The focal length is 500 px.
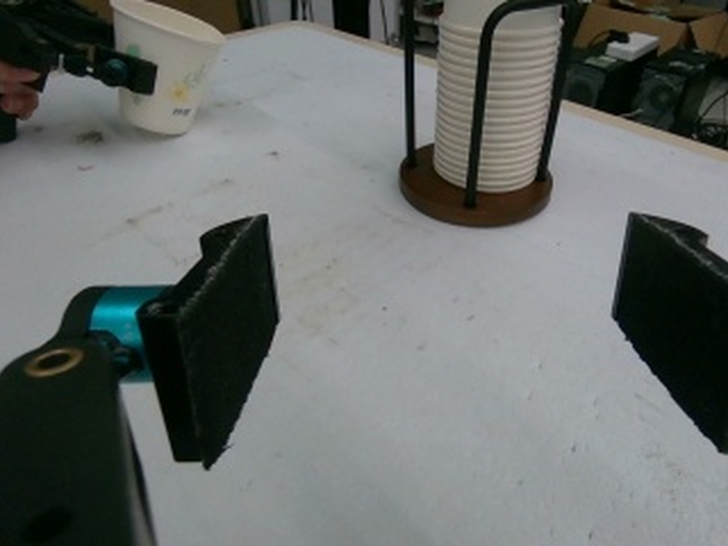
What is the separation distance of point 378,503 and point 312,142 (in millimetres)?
301

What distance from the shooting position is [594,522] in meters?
0.169

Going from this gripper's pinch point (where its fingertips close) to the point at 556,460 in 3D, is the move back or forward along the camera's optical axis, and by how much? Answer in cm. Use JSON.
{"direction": "forward", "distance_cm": 7.7}

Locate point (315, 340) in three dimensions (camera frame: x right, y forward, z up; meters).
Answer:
(-0.023, 0.242, -0.032)

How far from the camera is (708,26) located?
1.954 meters

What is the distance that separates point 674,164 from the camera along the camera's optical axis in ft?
1.196

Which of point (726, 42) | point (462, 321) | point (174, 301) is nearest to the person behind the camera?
point (174, 301)

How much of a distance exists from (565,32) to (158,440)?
0.288 m

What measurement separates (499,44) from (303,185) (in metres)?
0.161

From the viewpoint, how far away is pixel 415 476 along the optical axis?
0.187 m

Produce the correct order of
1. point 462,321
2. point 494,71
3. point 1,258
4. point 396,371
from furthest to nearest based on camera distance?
point 1,258, point 494,71, point 462,321, point 396,371

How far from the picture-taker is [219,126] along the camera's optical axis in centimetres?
43.5

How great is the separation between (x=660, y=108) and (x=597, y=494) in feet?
5.657

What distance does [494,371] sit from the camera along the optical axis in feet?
0.730

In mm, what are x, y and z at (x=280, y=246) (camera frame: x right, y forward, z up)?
(-49, 300, 16)

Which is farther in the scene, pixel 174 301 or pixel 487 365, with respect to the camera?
pixel 487 365

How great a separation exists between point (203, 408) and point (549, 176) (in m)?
0.310

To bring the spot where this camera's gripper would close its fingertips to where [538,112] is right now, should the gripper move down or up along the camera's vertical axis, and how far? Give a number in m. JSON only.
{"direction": "up", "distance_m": 0.105}

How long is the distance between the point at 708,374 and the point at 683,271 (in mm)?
18

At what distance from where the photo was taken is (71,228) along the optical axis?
323mm

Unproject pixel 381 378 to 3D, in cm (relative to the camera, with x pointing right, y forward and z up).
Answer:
(0.8, 22.3, -4.8)

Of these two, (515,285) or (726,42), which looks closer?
(515,285)

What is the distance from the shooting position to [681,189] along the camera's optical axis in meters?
0.336

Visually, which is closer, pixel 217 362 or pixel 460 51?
pixel 217 362

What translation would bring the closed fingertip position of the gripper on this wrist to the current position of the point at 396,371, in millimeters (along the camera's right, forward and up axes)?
(-3, 114, -39)

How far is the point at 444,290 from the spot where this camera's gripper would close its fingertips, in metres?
0.156

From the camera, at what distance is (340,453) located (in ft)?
0.643
